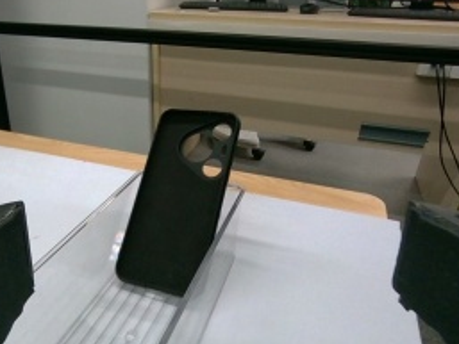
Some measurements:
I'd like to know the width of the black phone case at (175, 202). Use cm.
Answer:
around 7.7 cm
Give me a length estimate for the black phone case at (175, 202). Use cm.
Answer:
around 16.5 cm
